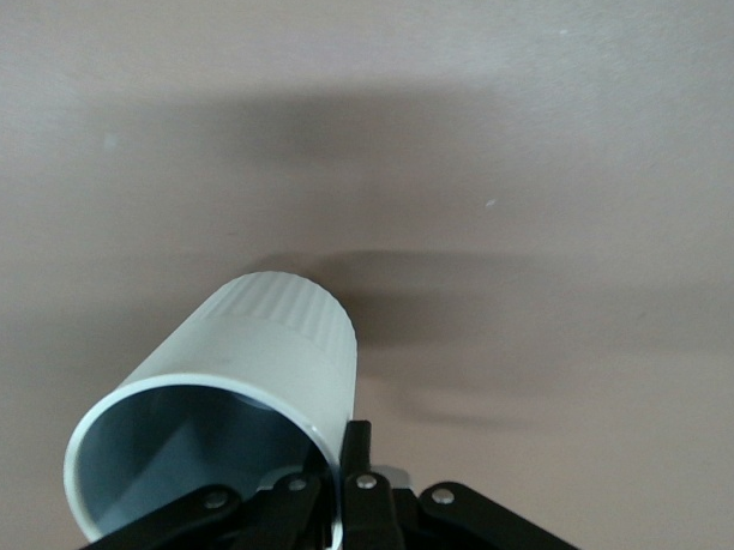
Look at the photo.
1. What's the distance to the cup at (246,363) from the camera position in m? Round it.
0.14m.
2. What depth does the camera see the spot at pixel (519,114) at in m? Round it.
0.21m.
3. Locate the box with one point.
No box in view, so I can't say.
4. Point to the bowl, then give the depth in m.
This photo doesn't show any bowl.
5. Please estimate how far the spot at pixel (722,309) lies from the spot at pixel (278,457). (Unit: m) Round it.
0.22m.
